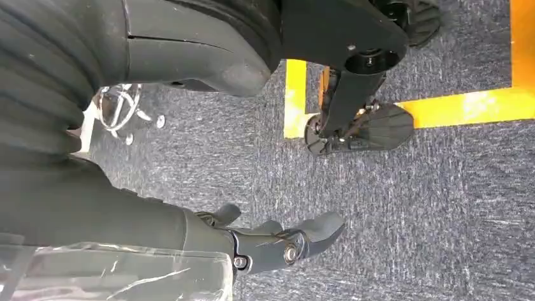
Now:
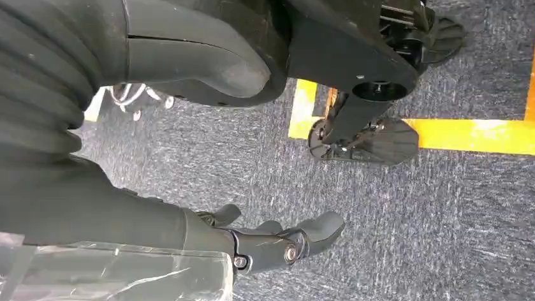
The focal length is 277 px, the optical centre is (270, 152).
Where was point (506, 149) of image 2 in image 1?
[499, 117]
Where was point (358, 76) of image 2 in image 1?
[348, 47]
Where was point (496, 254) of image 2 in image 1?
[508, 222]
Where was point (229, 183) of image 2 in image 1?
[230, 193]
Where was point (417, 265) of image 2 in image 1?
[432, 245]
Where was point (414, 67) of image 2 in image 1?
[403, 29]
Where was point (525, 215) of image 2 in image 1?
[530, 179]
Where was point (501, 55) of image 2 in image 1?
[479, 28]
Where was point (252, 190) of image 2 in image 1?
[255, 196]
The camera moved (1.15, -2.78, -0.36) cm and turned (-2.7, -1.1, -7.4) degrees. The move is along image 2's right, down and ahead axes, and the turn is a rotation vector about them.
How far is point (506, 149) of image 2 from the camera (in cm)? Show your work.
Match in image 1: (499, 117)
Lens distortion: small
With the camera's turn undone = (499, 117) rotated by (2.7, 1.1, 7.4) degrees = (513, 134)
Shift in y = 134 − 149 = -15 px
Pixels from centre = 134 − 152 = -18 px
Depth = (focal length × move down − pixels from centre × move ahead) / shift = (277 × (-2.78) − (-18) × (-0.36)) / (-15) = (-770.06 − 6.48) / (-15) = -776.54 / (-15) = 51.8 cm
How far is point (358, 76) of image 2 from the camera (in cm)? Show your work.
Match in image 1: (348, 47)
Lens distortion: small
With the camera's turn undone = (348, 47) rotated by (2.7, 1.1, 7.4) degrees = (369, 43)
Shift in y = 43 − 76 = -33 px
Pixels from centre = 43 − 152 = -109 px
Depth = (focal length × move down − pixels from centre × move ahead) / shift = (277 × (-2.78) − (-109) × (-0.36)) / (-33) = (-770.06 − 39.24) / (-33) = -809.3 / (-33) = 24.5 cm
